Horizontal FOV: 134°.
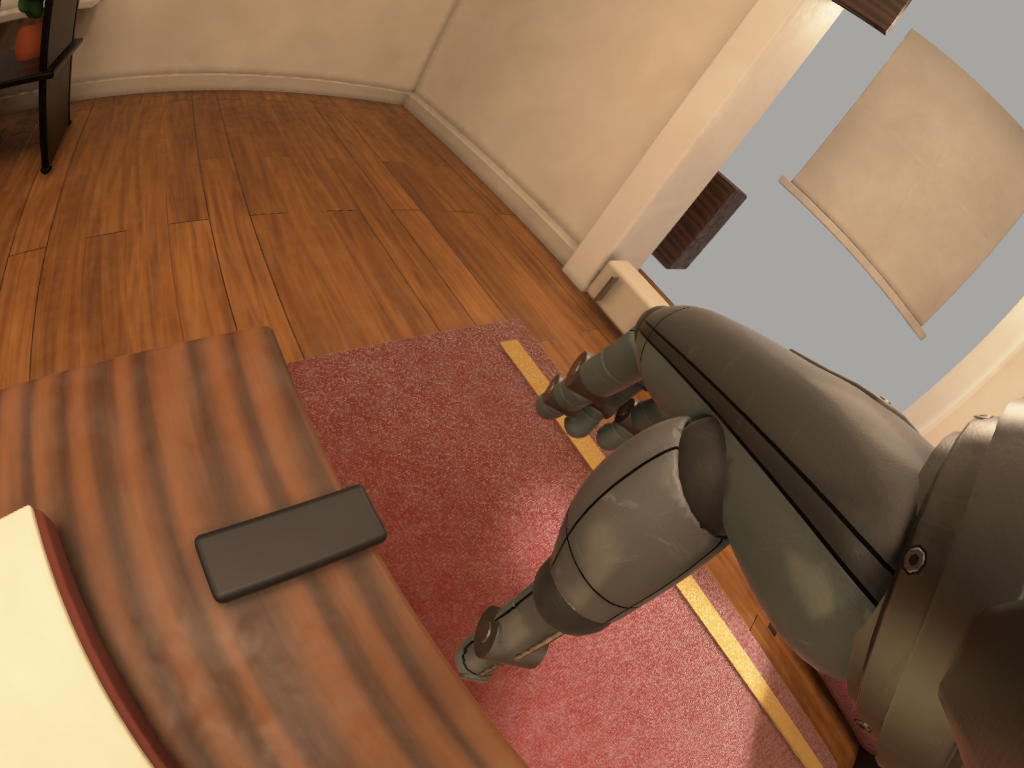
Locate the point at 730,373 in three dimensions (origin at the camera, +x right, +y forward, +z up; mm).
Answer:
(46, 85, 2)

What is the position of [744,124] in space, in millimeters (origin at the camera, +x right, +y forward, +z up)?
(854, 1254, 953)

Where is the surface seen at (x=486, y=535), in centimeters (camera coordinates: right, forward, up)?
(-5.1, 84.0, -30.3)

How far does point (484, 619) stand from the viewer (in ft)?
0.457

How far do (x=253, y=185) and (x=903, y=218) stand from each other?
2.965 meters

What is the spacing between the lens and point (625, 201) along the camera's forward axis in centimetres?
144.7

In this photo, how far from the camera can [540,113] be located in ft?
5.654

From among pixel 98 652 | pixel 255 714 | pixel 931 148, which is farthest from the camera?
pixel 931 148

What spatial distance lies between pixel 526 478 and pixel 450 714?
0.736 metres

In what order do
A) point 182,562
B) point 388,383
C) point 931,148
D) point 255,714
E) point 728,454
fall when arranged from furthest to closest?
1. point 931,148
2. point 388,383
3. point 182,562
4. point 255,714
5. point 728,454

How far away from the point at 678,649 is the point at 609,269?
1223mm

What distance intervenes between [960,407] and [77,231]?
2538mm

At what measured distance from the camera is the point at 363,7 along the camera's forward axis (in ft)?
5.297

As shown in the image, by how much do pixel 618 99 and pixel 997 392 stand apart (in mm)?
1682

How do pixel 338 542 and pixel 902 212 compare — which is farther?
pixel 902 212

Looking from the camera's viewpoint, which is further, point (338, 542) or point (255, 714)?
point (338, 542)

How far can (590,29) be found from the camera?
142.1 centimetres

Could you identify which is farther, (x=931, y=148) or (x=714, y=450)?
(x=931, y=148)

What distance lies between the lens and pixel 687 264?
2.558 meters

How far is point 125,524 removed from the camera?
0.212 metres

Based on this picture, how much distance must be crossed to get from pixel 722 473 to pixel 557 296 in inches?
61.21

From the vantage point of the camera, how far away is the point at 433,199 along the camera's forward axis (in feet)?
5.365

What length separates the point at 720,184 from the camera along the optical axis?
2.047 meters
